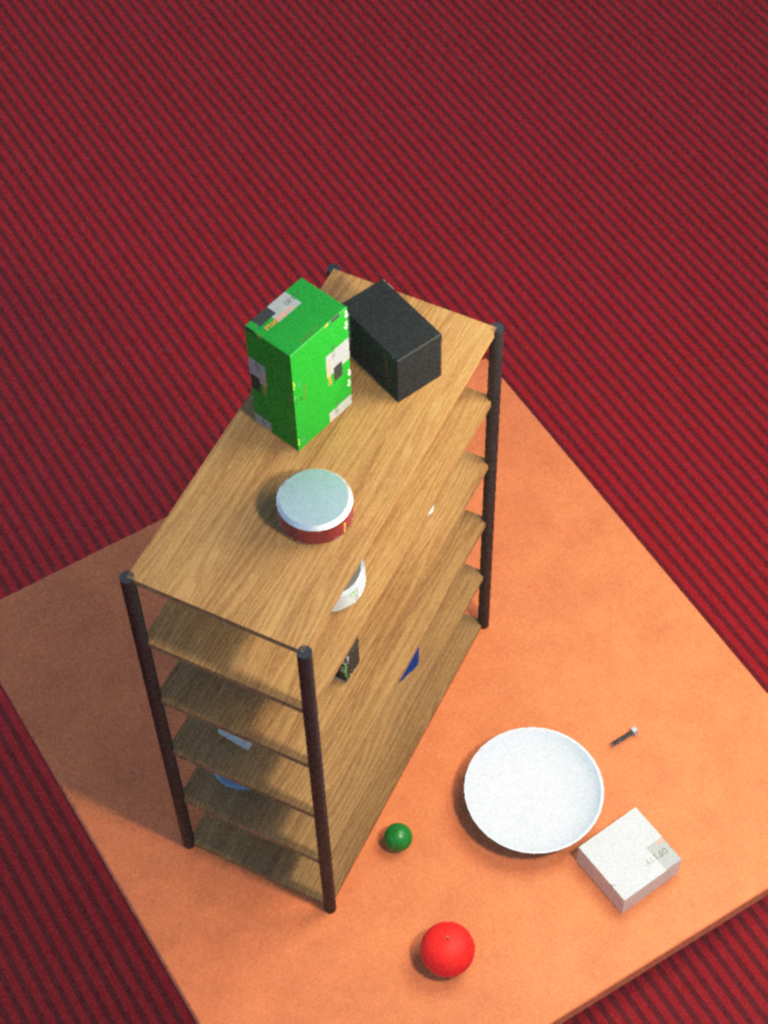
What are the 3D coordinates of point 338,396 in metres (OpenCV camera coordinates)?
(-0.052, -0.132, 2.216)

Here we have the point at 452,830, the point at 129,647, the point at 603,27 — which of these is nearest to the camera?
the point at 452,830

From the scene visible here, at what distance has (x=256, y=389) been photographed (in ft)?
7.164

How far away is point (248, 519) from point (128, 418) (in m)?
1.806

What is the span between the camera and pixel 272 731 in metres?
2.312

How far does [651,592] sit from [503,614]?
0.226m

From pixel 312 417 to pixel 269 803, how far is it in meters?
0.615

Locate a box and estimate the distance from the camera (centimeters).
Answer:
(393, 340), 220.7 centimeters

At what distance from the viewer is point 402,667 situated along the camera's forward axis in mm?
2514

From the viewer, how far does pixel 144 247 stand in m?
4.185

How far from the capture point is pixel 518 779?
272.3 centimetres

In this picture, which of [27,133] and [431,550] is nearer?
[431,550]

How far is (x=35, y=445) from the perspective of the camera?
12.743 feet

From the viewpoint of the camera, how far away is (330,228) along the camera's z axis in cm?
420.7

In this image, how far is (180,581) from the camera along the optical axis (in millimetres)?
2117

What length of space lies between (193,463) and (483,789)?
135.2cm

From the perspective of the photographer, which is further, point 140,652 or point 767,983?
point 767,983

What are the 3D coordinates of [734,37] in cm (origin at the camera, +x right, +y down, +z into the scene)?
(82.2, -111.3, 453.0)
